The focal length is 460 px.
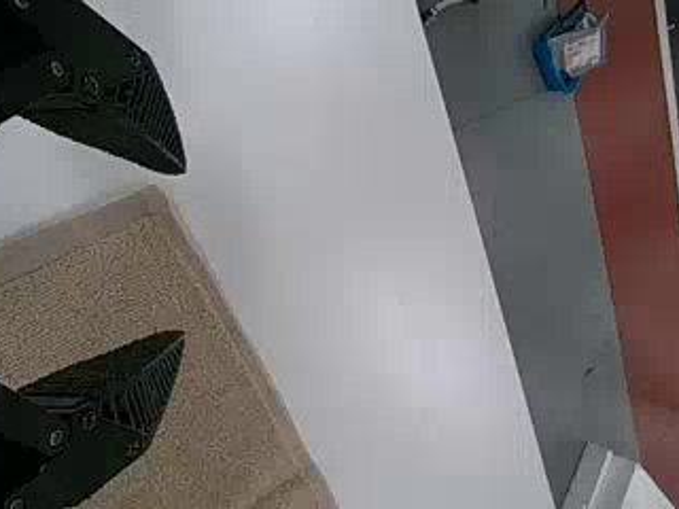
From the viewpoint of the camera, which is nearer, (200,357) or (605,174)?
(200,357)

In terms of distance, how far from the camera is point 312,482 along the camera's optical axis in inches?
12.20

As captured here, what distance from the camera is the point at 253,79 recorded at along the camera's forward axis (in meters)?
0.269

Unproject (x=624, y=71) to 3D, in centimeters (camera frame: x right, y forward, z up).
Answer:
(131.6, 205.9, 84.7)

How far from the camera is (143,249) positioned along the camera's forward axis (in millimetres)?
243

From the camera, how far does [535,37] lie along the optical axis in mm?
1685

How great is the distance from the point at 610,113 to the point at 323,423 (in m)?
2.226

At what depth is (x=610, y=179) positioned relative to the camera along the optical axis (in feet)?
6.705

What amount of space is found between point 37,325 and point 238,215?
0.113 meters

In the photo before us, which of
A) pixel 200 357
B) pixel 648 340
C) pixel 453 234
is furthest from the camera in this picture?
pixel 648 340

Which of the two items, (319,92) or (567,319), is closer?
(319,92)

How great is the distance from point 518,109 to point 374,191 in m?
1.554

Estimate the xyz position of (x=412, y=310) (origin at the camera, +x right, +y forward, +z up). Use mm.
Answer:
(56, 349, -43)

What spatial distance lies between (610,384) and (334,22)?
2.404 meters

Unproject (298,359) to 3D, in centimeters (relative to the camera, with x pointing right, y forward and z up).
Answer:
(-2.7, 29.8, -6.8)

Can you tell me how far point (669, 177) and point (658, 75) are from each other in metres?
0.529

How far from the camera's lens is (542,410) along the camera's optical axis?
6.060ft

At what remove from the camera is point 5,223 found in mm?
211

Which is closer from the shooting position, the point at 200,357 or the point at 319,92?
the point at 200,357

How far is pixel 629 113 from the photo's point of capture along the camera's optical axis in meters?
2.106

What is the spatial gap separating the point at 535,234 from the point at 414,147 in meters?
1.579

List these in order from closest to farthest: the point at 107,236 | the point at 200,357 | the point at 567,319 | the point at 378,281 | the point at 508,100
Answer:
the point at 107,236, the point at 200,357, the point at 378,281, the point at 508,100, the point at 567,319

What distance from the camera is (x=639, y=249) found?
7.330 ft
